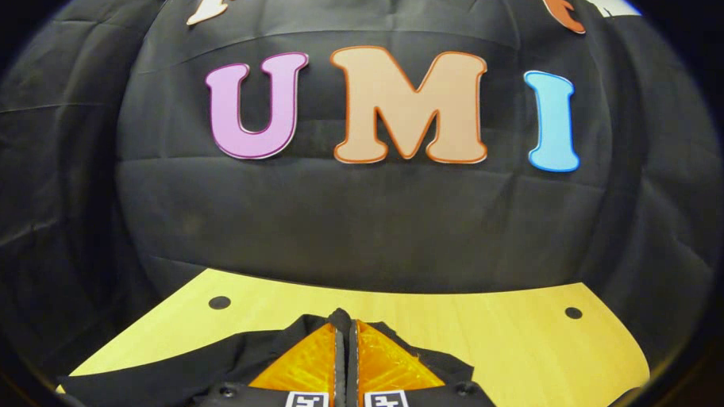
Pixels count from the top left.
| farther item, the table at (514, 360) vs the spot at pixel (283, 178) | The spot at pixel (283, 178). |
